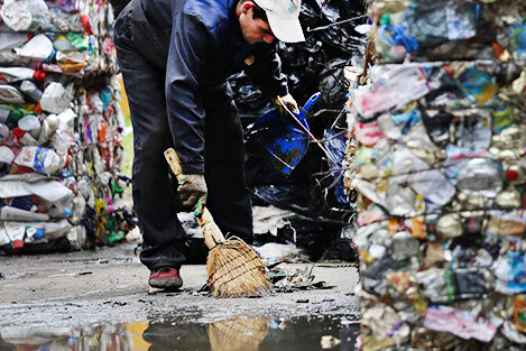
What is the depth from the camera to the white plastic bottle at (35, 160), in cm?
1319.5
